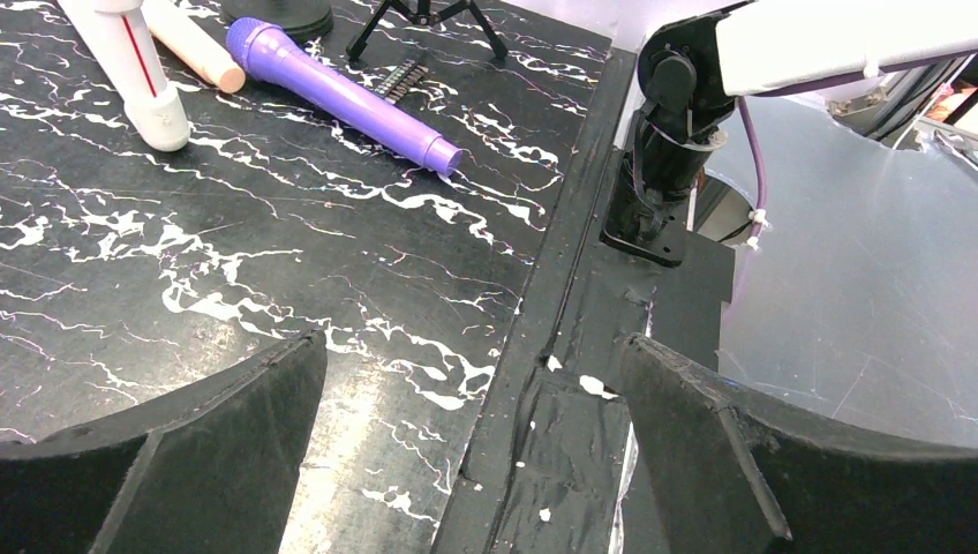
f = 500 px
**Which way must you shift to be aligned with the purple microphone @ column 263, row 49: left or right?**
left

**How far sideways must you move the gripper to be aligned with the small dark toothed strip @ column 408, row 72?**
left 69 mm

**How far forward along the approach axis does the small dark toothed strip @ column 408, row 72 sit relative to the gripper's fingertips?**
about 394 mm

